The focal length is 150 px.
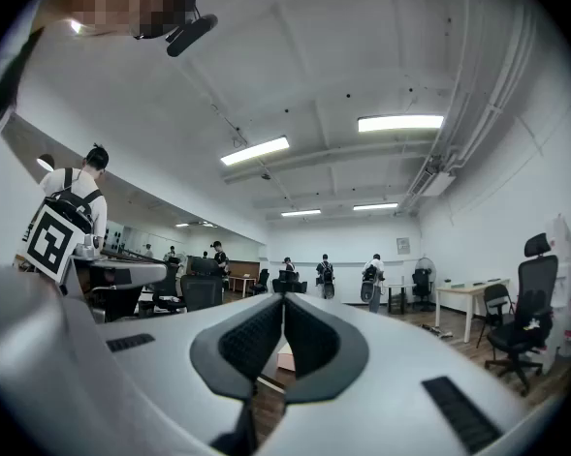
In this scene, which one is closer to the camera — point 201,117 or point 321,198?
point 201,117

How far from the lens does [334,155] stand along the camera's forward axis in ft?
9.212

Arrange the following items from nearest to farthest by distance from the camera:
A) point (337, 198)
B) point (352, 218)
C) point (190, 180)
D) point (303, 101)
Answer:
point (303, 101) → point (190, 180) → point (337, 198) → point (352, 218)

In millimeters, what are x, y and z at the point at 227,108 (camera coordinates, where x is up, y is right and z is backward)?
(2151, -1049, -2088)

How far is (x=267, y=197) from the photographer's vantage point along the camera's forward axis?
4.852 m

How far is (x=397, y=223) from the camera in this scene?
429.0 centimetres

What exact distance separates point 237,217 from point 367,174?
388.4 centimetres

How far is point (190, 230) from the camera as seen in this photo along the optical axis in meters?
5.909

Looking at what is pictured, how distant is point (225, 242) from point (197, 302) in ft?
18.493

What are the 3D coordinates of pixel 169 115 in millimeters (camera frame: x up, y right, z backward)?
(2228, -2321, -1991)

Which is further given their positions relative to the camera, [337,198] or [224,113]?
[337,198]

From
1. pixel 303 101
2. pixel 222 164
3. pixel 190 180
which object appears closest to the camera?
pixel 303 101

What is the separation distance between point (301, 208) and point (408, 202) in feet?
11.108

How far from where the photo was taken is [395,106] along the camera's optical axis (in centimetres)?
169.3

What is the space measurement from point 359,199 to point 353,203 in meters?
0.578

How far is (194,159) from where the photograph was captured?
2.999 meters

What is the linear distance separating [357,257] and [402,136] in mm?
3718

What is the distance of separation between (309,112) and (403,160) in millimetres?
2349

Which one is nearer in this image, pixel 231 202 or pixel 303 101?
pixel 303 101

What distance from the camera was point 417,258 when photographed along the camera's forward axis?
3772mm

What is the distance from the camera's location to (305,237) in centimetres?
550.2

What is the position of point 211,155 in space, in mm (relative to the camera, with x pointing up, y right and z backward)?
(1769, -1799, -3121)

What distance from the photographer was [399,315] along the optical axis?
2.896 m
